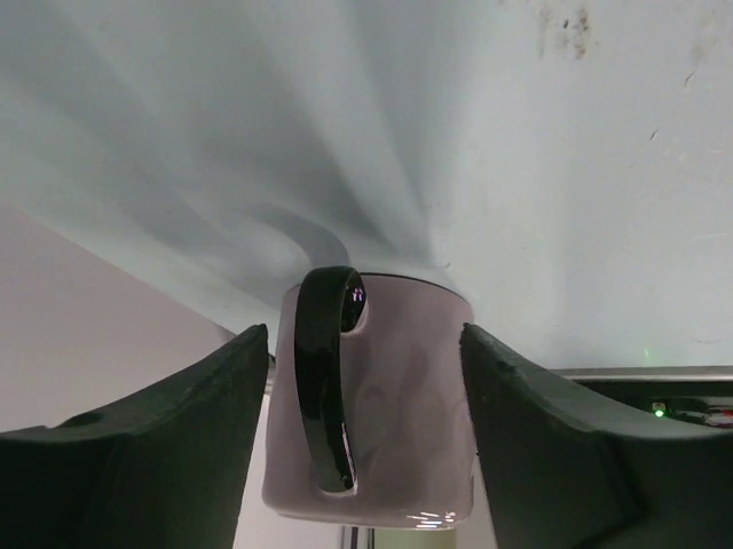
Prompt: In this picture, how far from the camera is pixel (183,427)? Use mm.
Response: 80 mm

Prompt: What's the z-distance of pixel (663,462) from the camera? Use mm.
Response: 48 mm

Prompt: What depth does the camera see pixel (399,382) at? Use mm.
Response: 160 mm

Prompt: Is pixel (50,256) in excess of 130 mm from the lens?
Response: yes

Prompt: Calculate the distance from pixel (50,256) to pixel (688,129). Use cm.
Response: 26.3 cm

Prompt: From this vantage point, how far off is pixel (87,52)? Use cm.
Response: 9.0 cm

